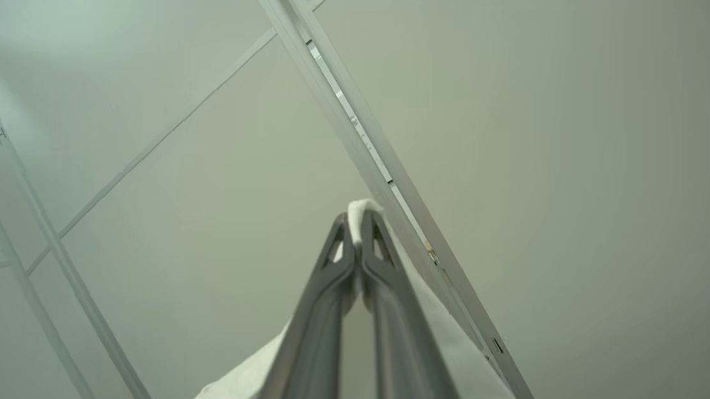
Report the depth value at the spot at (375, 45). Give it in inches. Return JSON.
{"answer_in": 17.0}
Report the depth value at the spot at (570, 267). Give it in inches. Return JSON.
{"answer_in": 17.0}
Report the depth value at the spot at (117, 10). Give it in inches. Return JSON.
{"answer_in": 19.7}
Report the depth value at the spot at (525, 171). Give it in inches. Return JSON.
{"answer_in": 16.2}
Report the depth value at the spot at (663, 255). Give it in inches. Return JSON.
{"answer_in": 16.2}
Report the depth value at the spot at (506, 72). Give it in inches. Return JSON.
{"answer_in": 15.5}
